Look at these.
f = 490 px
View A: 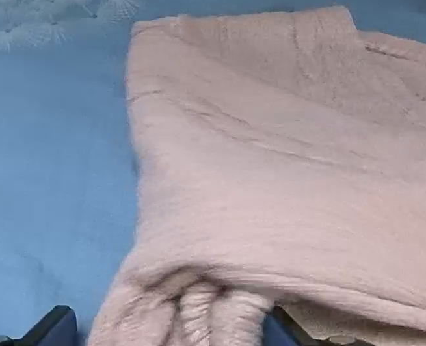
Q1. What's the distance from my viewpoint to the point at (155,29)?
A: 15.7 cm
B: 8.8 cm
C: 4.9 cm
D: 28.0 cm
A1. D

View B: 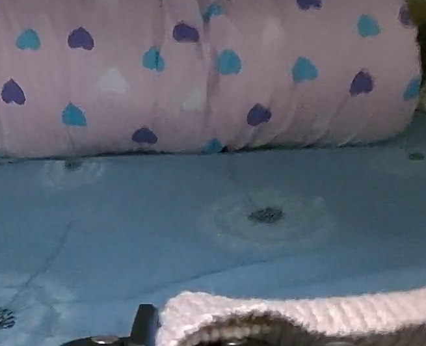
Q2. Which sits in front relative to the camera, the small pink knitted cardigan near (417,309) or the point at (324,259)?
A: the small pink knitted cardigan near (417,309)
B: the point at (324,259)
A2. A

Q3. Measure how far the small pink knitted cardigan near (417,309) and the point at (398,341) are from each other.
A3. 1.2 cm

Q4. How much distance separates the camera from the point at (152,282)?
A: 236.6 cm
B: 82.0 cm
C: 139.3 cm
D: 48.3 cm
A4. D

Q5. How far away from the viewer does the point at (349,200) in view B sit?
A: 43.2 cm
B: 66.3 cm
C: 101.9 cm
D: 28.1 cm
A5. B

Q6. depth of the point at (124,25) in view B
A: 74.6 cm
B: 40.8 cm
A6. A

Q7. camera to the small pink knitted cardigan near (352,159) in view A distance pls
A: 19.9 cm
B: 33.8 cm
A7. A

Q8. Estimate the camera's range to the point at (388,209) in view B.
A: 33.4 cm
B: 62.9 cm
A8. B

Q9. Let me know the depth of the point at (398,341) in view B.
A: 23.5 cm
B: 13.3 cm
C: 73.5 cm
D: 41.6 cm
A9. B

